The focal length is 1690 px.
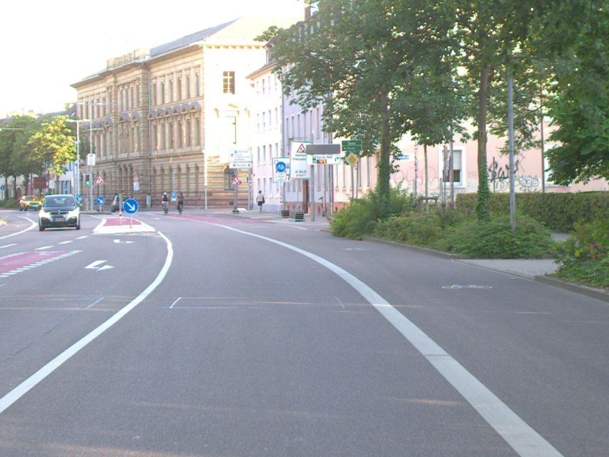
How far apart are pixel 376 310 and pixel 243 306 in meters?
1.94

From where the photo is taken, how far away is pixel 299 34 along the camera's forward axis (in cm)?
5661

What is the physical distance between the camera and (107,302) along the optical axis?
2320 centimetres

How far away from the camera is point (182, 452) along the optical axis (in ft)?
32.3

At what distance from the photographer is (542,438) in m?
10.6

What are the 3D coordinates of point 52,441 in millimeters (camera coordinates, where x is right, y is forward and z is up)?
(-1540, 10347, -1296)

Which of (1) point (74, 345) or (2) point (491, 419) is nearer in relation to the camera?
(2) point (491, 419)

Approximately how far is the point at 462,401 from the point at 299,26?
4456 centimetres

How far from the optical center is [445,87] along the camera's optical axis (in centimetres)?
4947

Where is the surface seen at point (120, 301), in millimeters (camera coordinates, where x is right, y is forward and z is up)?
(-2516, 23143, -994)

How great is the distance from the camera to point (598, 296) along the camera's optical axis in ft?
80.7

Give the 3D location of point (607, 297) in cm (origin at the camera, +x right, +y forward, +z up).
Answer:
(439, 2440, -98)

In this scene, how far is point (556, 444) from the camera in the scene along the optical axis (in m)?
10.4

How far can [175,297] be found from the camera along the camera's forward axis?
954 inches

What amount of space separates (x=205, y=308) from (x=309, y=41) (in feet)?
117

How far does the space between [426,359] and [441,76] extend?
27.7 m

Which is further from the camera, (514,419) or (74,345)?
(74,345)

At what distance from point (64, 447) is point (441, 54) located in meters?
31.5

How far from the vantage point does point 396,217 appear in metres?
54.4

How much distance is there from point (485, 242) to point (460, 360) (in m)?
23.9
